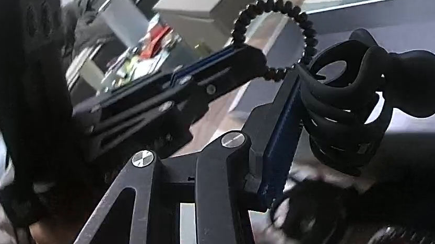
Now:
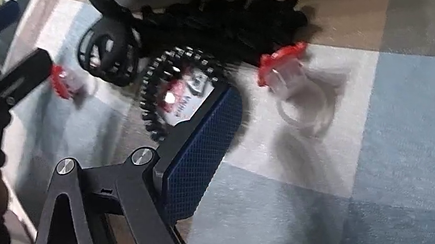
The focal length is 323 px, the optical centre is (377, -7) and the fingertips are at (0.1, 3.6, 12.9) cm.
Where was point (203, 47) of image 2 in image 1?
[422, 226]
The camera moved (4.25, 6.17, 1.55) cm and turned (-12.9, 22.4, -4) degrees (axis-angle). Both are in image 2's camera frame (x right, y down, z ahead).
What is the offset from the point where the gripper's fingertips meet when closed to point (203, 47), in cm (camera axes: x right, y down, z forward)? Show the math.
Same point in image 1: (422, 226)
Lens distortion: too large to triangulate
Depth by eye ≈ 13.5 cm
Right of the camera ≈ -8.2 cm
Down from the camera ≈ 2.5 cm
Offset = (right, down, depth) - fingertips = (-8.2, 2.5, 13.5) - (0.1, 3.6, 12.9) = (-8.3, -1.1, 0.6) cm
Between the fingers? no
